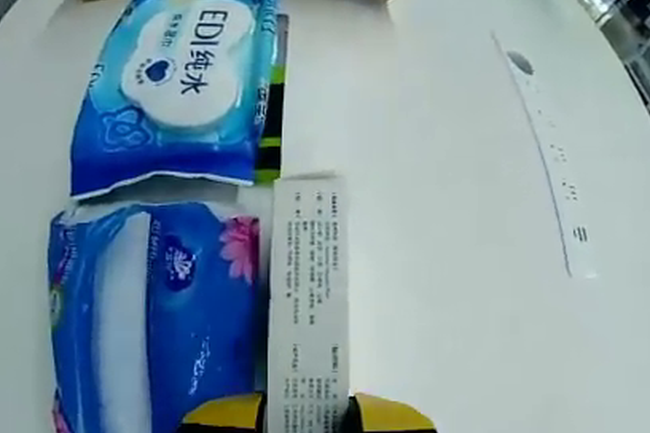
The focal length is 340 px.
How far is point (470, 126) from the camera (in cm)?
24.3
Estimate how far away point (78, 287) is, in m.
0.10
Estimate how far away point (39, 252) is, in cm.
15.2
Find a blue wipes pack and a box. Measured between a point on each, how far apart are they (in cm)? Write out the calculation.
Blue wipes pack: at (174, 105), depth ≈ 15.9 cm
Box: at (309, 314), depth ≈ 11.6 cm
Difference across the image ≈ 12.0 cm
Depth difference = 15.9 - 11.6 = 4.3 cm
Straight-line distance = √(difference across the image² + depth difference²) = √(12.0² + 4.3²) = 12.7 cm
